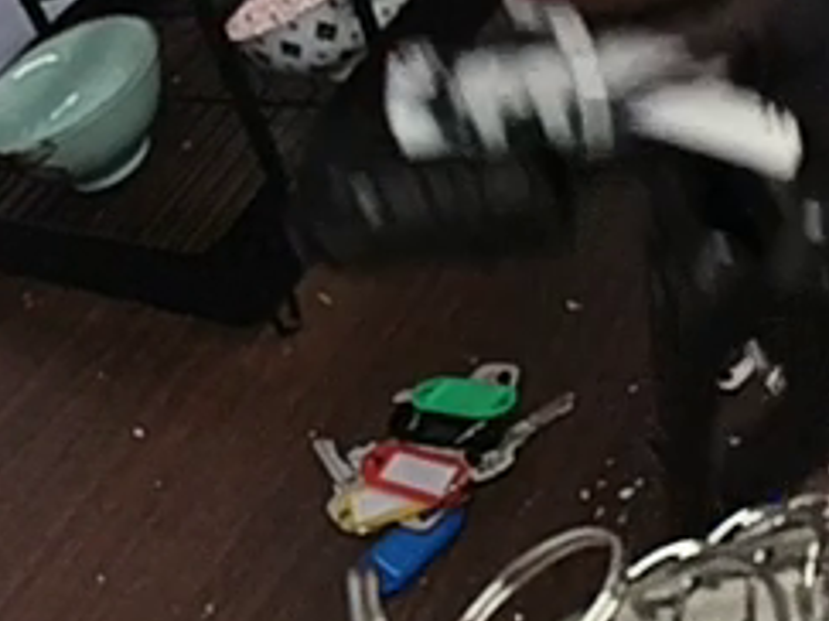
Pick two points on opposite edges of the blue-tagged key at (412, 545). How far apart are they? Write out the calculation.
Real span ≈ 3.6 cm
Opposite edges: (380, 577), (448, 510)
Span in pixels = √((448 - 380)² + (577 - 510)²) = 95 px
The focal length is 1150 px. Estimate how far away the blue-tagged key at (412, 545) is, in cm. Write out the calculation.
Distance from the camera = focal length · real span / span in pixels = 1150 · 3.6 / 95 = 43.6 cm
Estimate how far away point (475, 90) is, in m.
0.20
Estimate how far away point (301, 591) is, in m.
0.42
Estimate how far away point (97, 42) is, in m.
0.65
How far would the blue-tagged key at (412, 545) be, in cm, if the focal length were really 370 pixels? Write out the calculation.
Distance from the camera = focal length · real span / span in pixels = 370 · 3.6 / 95 = 14.0 cm
